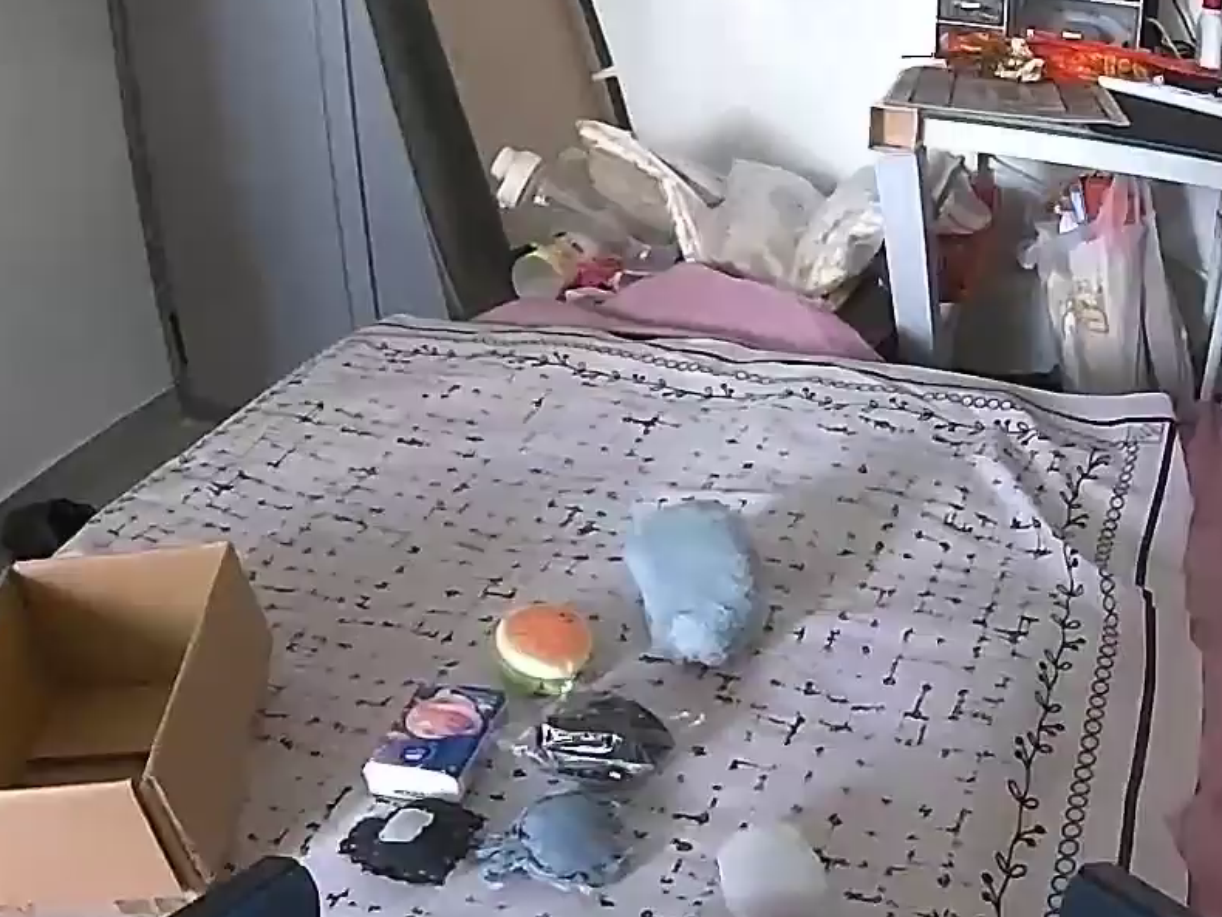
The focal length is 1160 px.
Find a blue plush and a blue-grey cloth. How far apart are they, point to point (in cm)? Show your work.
Blue plush: at (690, 557), depth ≈ 62.0 cm
Blue-grey cloth: at (570, 837), depth ≈ 51.9 cm
Offset in the image plane ≈ 14.2 cm
Depth offset = 62.0 - 51.9 = 10.1 cm
Total distance = sqrt(offset in the image plane^2 + depth offset^2) = sqrt(14.2^2 + 10.1^2) = 17.4 cm
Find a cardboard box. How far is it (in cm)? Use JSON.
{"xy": [71, 654], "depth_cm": 64.1}
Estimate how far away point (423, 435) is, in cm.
90.6
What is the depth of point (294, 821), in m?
0.564
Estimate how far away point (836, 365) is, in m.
0.954
